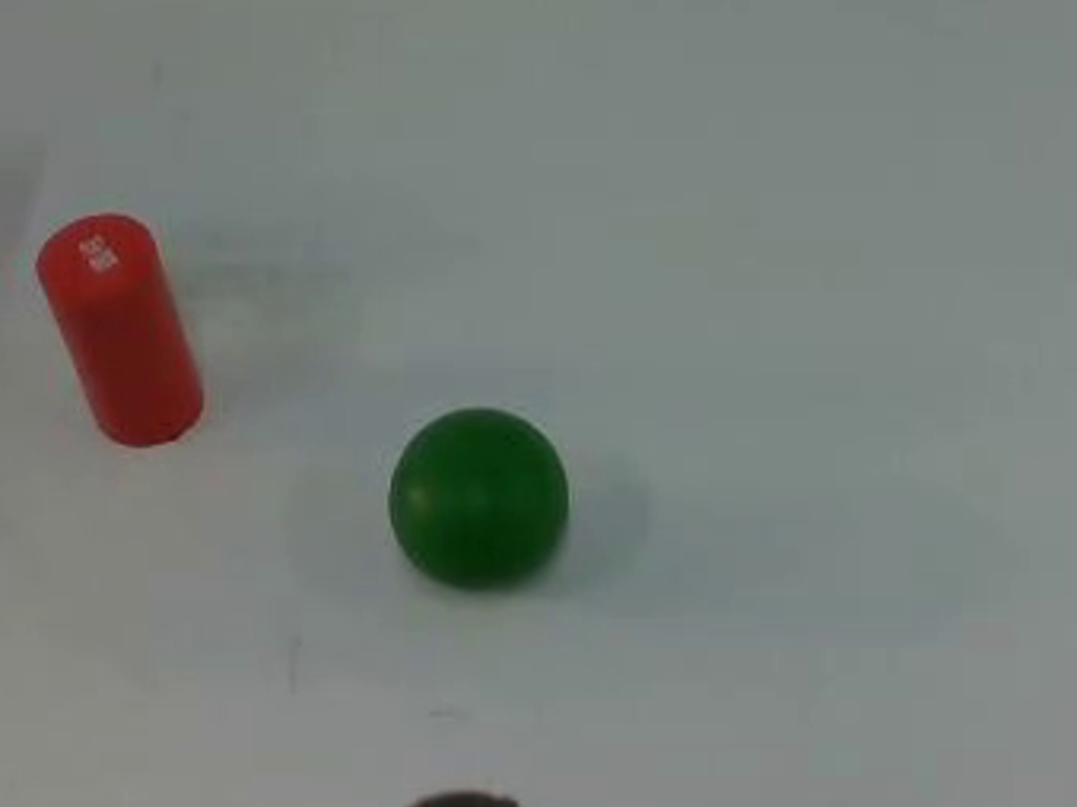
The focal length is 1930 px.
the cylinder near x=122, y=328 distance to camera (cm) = 47.6
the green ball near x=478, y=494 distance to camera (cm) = 45.6
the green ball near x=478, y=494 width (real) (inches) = 1.7
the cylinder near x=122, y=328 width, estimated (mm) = 29
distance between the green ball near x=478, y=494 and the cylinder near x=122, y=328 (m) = 0.099
